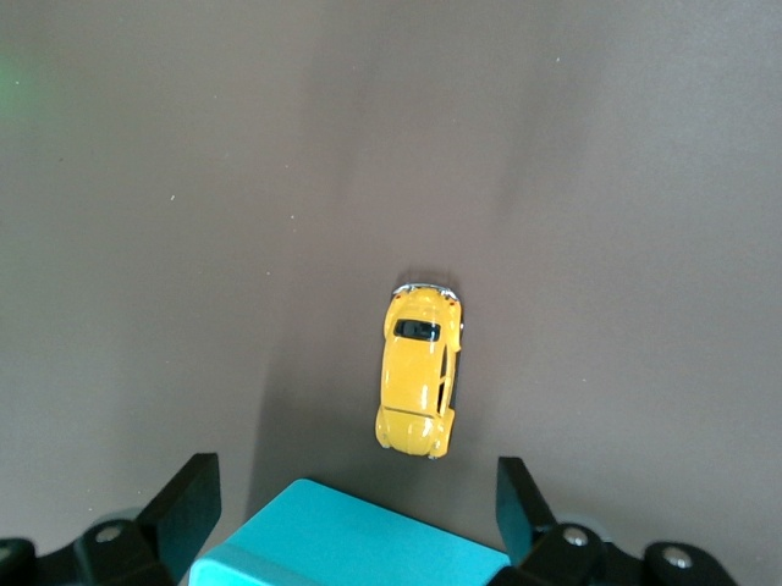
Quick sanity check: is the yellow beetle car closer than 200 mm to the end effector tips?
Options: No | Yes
Yes
